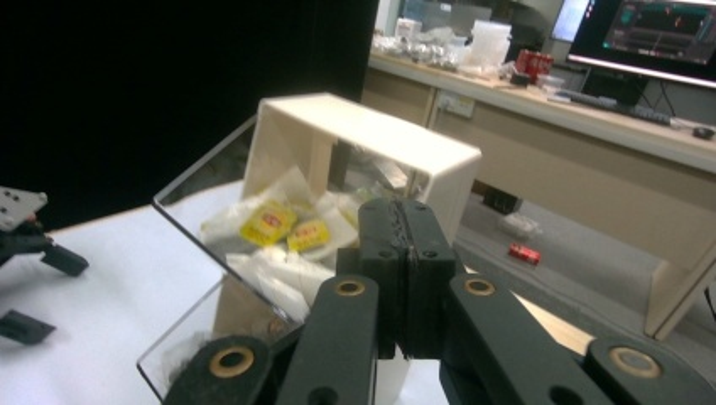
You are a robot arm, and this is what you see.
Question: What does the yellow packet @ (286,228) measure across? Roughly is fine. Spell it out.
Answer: Three centimetres.

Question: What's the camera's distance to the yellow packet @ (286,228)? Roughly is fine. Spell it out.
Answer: Twenty-four centimetres.

